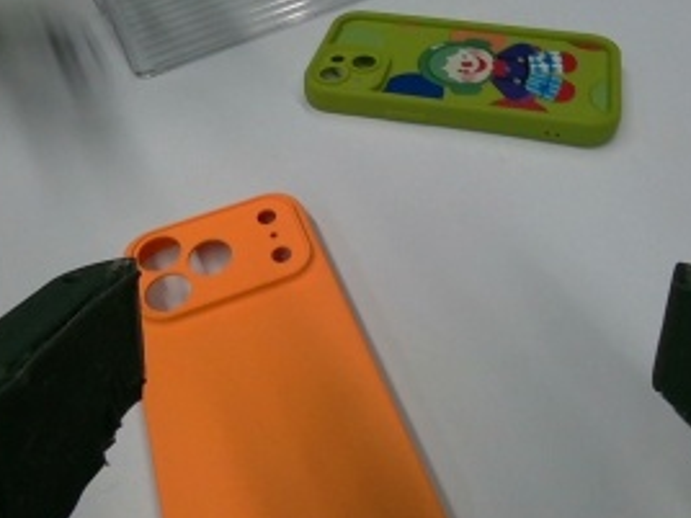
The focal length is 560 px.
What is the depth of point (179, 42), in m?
0.332
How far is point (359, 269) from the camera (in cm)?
22.4
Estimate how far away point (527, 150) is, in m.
0.255
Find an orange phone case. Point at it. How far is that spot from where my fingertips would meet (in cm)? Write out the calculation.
Where the fingertips would meet: at (386, 280), depth ≈ 11.2 cm
Orange phone case: at (279, 374), depth ≈ 18.4 cm
Ahead = object depth − fingertip depth = 18.4 − 11.2 = 7.2 cm
Right of the fingertips ≈ -2.9 cm
Down from the fingertips ≈ 3.7 cm
Total distance = √(ahead² + right² + down²) = √(7.2² + (-2.9)² + 3.7²) = 8.6 cm
